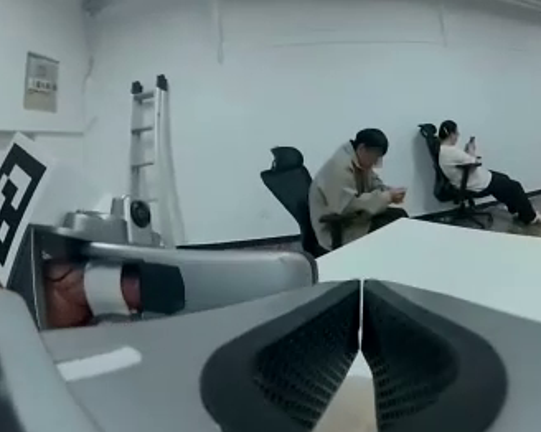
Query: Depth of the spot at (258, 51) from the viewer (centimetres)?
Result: 221.8 centimetres
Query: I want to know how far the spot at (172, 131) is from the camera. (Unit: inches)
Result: 100.9 inches
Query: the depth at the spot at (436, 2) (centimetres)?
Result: 168.4 centimetres
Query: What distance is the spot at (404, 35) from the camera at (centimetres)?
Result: 188.3 centimetres
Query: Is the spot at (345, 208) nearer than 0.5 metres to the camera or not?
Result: no
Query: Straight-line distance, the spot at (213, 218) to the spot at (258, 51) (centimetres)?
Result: 173.1 centimetres
